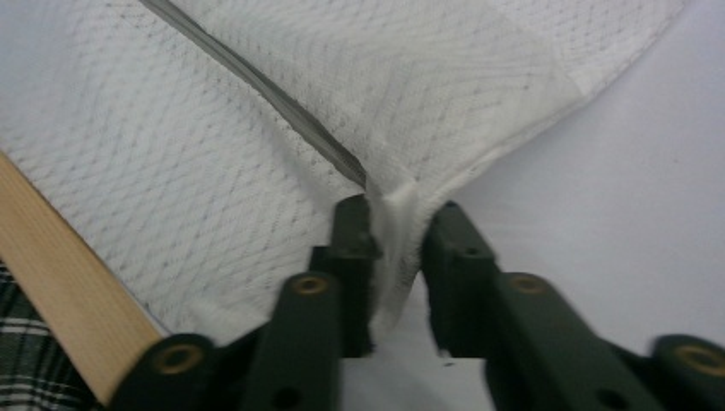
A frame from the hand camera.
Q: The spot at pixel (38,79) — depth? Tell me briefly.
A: Roughly 17 centimeters.
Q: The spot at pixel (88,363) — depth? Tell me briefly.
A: Roughly 13 centimeters.
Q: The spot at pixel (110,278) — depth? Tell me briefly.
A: Roughly 14 centimeters.
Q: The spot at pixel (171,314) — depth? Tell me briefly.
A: Roughly 12 centimeters.
